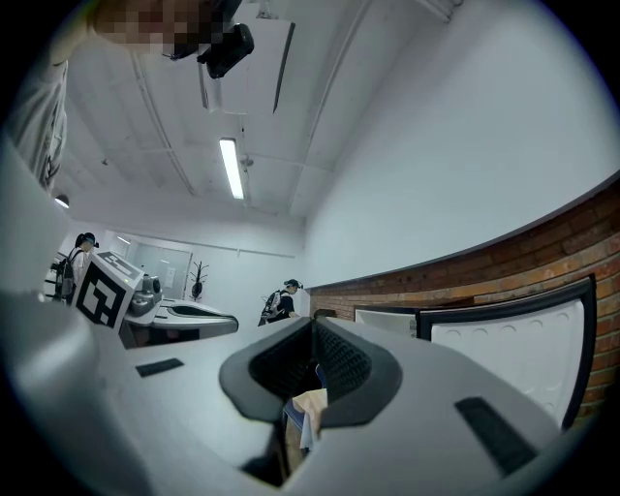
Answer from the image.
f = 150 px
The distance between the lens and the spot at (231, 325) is 0.16m.
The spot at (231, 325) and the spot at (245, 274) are 3.07m apart.
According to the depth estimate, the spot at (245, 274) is 2.89m from the camera.
